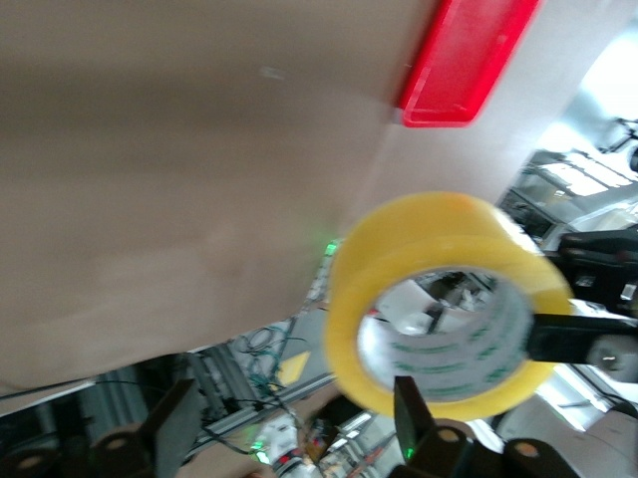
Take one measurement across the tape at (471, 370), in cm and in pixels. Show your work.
Actual size ≈ 13.2 cm
Edges: (331, 297), (557, 313)
Apparent size = √((557 - 331)² + (313 - 297)²) = 227 px
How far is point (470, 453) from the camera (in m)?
0.103
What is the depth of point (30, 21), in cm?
35.5
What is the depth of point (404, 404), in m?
0.130
